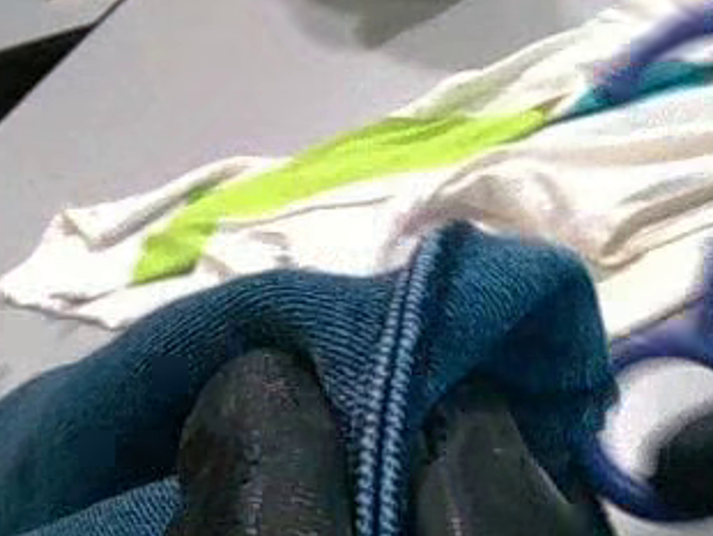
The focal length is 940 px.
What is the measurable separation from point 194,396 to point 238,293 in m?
0.014

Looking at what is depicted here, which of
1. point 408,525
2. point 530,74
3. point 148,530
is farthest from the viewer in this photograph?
point 530,74

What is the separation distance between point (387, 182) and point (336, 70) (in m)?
0.195

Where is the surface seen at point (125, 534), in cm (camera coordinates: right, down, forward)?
(-2.5, 2.9, 9.9)

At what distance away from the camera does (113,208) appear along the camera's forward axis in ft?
1.920

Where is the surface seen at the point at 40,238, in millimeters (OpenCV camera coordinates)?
(-220, -21, 635)

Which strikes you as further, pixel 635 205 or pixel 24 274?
pixel 24 274

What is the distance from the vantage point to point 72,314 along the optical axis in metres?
0.532

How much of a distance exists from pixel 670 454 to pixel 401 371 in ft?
0.445

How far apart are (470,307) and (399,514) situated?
0.025 metres

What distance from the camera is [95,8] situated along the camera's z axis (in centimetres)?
101.8

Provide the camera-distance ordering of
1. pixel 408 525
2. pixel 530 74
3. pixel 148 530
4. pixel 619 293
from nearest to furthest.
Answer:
pixel 408 525 → pixel 148 530 → pixel 619 293 → pixel 530 74

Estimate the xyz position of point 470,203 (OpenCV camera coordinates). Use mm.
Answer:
(49, -28, 421)

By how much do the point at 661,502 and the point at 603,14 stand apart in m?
0.398

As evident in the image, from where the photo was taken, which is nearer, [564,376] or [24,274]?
[564,376]

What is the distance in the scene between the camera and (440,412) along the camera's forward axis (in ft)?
0.251

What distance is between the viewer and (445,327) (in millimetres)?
84

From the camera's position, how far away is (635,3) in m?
0.555

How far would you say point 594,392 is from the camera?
0.382ft

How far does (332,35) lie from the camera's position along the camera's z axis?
72.4 centimetres

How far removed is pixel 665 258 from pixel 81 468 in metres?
0.324

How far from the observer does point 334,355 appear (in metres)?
0.080

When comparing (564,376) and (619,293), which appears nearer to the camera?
(564,376)
